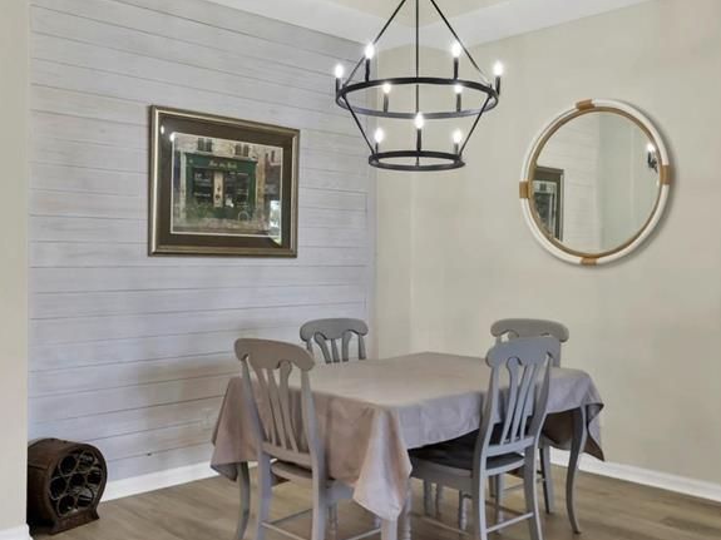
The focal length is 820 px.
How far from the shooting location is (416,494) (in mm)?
4307

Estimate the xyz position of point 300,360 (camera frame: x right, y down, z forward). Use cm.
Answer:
(-21, 32, 292)

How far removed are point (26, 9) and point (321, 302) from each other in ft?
8.05

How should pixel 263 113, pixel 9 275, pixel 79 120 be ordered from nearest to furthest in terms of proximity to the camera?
1. pixel 9 275
2. pixel 79 120
3. pixel 263 113

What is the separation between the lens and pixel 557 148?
15.6 feet

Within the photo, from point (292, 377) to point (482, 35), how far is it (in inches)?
106

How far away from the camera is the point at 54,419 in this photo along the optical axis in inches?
158

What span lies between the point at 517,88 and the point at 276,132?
149 cm

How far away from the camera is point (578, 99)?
466cm

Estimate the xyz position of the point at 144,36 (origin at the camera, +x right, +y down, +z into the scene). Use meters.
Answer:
(-1.13, -1.22, 4.30)

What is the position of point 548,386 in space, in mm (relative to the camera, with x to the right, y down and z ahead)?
(757, 469, 3274)

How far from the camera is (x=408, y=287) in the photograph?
538 cm

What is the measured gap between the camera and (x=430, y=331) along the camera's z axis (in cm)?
537

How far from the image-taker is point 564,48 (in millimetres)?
4723

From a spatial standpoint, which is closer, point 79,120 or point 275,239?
point 79,120

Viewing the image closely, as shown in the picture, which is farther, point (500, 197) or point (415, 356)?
point (500, 197)

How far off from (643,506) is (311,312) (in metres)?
2.23

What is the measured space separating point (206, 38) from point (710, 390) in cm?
328

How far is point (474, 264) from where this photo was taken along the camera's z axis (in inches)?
204

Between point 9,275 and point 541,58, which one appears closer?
point 9,275

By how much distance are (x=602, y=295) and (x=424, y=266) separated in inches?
49.5

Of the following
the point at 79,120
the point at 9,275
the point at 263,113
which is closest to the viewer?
the point at 9,275

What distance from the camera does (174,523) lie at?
3820 millimetres
